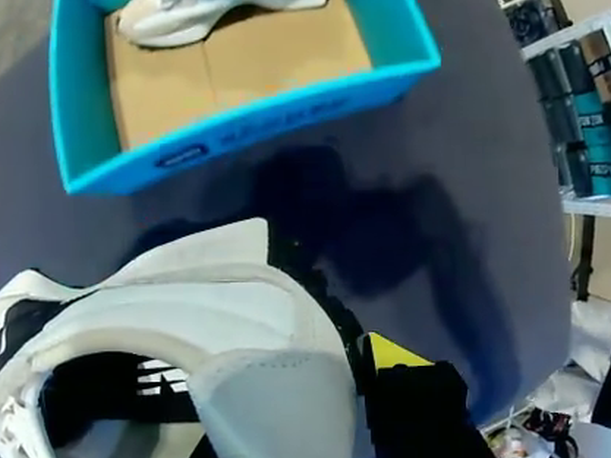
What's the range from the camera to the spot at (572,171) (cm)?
Roughly 99.7 cm.
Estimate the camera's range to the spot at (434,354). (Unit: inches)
Roughly 16.7 in.
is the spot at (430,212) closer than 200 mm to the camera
No.
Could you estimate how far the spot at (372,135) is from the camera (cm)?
Roughly 38.2 cm.
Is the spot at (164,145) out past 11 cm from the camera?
Yes.
